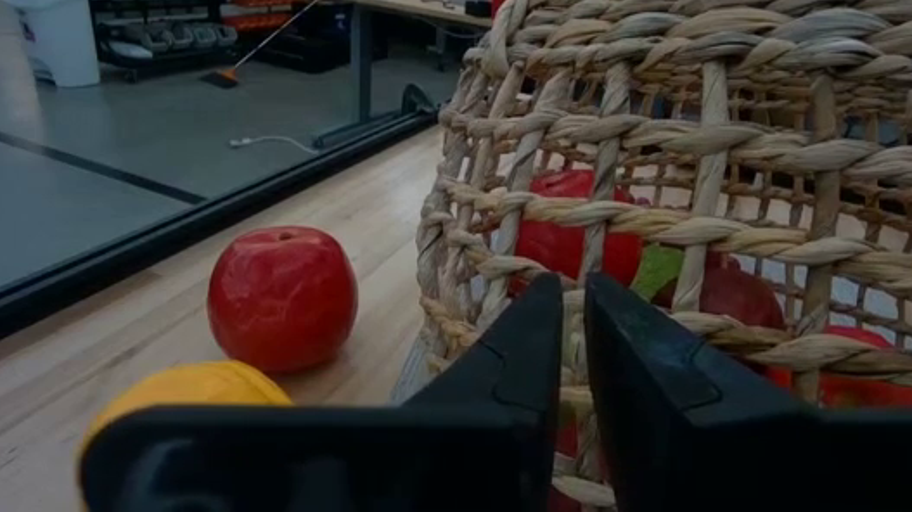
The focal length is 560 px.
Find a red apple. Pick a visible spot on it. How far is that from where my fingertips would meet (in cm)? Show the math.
Where the fingertips would meet: pixel (582, 302), depth ~ 11.0 cm
Red apple: pixel (281, 294), depth ~ 30.2 cm
Forward = object depth - fingertip depth = 30.2 - 11.0 = 19.2 cm
Right of the fingertips ~ -14.5 cm
Down from the fingertips ~ 3.0 cm
Straight-line distance = sqrt(forward**2 + right**2 + down**2) = sqrt(19.2**2 + (-14.5)**2 + 3.0**2) = 24.2 cm
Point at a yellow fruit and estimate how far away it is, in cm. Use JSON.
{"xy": [224, 381], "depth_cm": 21.0}
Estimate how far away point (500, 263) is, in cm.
14.6
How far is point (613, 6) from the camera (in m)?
0.162
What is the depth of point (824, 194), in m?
0.117
